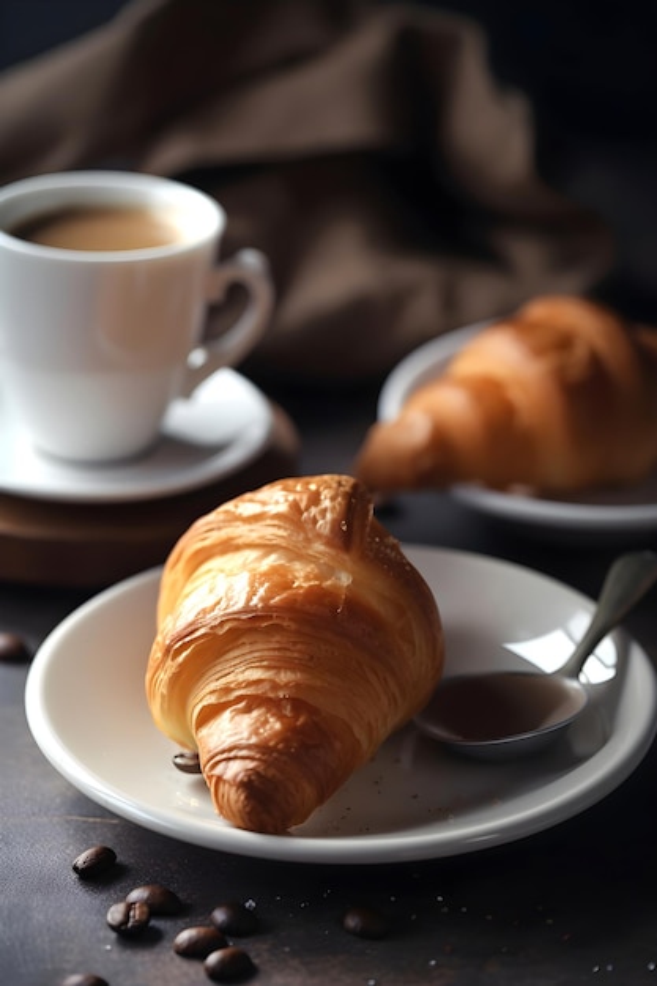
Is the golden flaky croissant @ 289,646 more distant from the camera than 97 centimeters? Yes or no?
No
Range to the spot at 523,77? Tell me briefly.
About 93.5 centimeters.
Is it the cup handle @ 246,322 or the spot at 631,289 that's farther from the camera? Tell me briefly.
The spot at 631,289, I'd say.
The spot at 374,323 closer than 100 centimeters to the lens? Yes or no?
Yes
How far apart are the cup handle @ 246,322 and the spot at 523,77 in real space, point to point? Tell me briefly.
24.6 centimeters
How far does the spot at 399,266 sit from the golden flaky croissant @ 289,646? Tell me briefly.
Straight line: 29.2 centimeters.
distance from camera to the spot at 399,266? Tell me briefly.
Roughly 83.7 centimeters.
